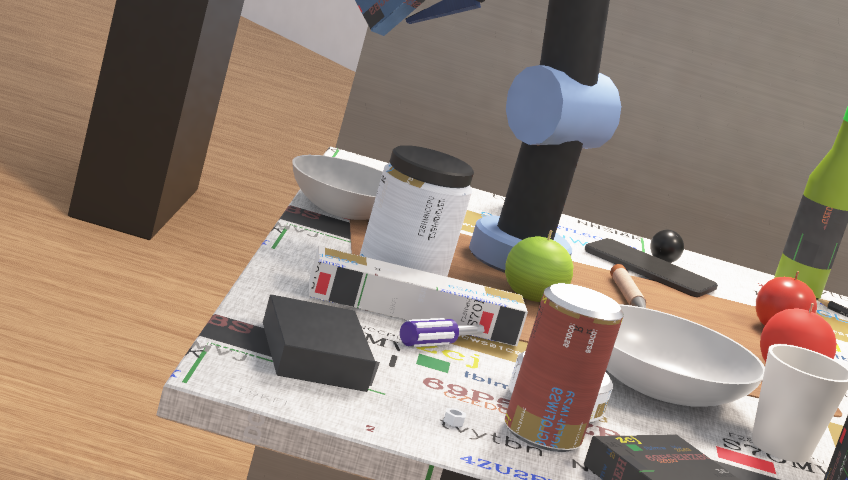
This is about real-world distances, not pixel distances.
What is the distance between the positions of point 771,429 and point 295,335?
1.414ft

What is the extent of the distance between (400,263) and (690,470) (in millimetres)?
396

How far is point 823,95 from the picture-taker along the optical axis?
2295mm

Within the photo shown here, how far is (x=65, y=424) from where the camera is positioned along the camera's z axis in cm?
263.1

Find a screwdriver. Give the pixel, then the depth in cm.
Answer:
(435,332), 153.6 cm

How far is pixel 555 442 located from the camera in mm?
1385

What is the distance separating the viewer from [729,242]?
235.7 cm

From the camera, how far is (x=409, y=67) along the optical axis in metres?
2.335

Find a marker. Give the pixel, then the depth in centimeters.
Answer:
(627,286), 184.8 centimeters

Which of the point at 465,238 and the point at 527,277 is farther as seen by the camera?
the point at 465,238

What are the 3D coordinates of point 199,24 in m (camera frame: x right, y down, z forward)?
(-0.442, -0.424, 3.427)

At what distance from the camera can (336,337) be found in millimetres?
1423

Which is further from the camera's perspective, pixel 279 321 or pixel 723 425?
pixel 723 425

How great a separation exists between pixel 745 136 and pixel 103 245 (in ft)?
5.116

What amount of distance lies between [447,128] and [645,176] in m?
0.274

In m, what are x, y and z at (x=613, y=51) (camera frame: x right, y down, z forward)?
(0.251, -0.249, 2.305)

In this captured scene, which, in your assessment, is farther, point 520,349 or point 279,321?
point 520,349

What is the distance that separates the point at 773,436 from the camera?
1517 millimetres

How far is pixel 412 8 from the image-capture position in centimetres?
201.3
